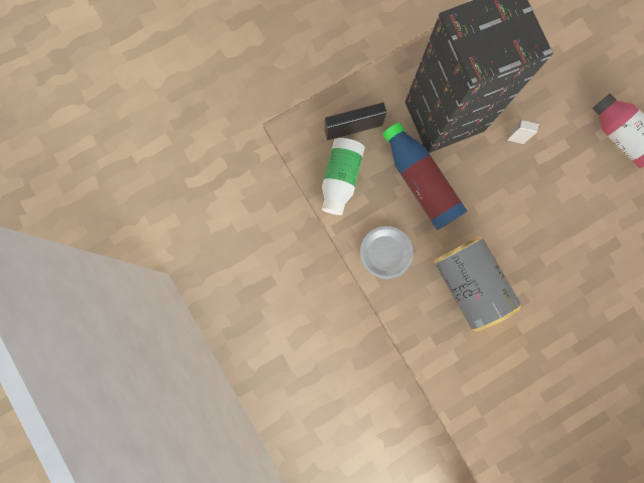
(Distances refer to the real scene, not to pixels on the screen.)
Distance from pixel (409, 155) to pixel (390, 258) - 14.7 centimeters
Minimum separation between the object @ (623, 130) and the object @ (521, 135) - 9.8 centimeters
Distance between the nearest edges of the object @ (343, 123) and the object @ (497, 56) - 4.3 centimeters
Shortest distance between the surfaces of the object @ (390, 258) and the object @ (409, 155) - 3.9 centimeters
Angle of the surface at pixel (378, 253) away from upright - 90 deg
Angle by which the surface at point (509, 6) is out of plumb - 90 deg
